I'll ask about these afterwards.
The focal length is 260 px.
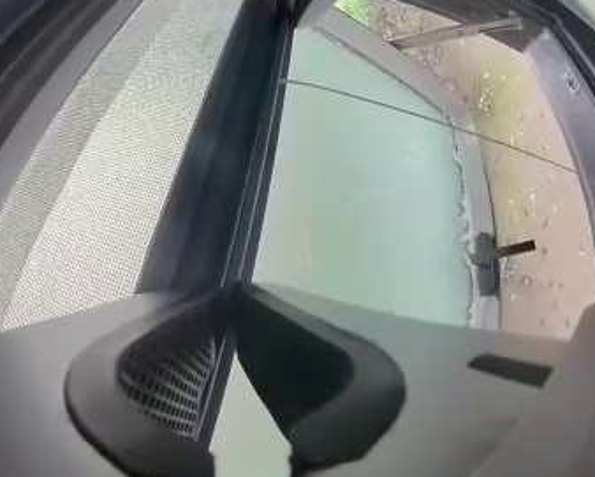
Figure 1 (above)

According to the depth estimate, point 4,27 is 7.3 cm from the camera.
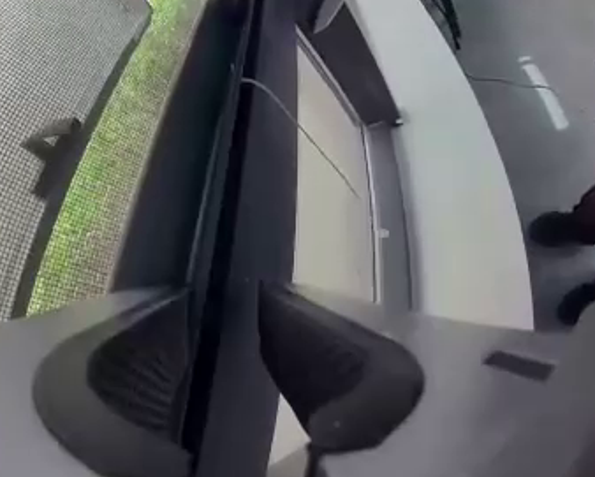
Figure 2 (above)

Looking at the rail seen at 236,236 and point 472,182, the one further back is point 472,182.
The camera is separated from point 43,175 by 24.6 cm.
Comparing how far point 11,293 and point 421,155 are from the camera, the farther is point 421,155.
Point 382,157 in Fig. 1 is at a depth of 45.0 cm.
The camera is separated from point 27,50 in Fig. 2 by 18.3 cm.
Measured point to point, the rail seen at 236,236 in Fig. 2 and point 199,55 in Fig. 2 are 9.4 cm apart.
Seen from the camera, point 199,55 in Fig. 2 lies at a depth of 10.6 cm.
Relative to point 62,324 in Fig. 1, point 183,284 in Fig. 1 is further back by 5.1 cm.
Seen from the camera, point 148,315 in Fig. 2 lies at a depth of 7.6 cm.
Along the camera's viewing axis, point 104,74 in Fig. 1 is 20.8 cm out.
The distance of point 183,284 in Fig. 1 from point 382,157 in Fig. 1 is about 42.2 cm.
